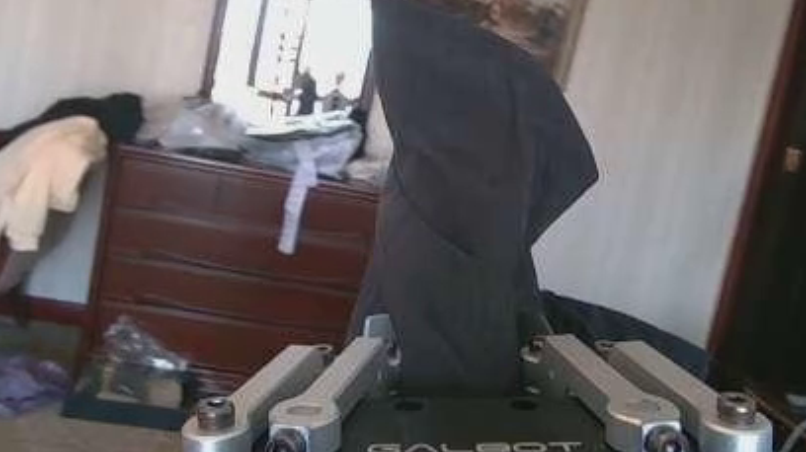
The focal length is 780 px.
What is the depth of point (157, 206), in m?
2.848
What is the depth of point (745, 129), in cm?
363.9
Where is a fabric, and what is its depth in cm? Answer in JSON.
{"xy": [30, 180], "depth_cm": 248.1}
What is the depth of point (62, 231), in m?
2.920
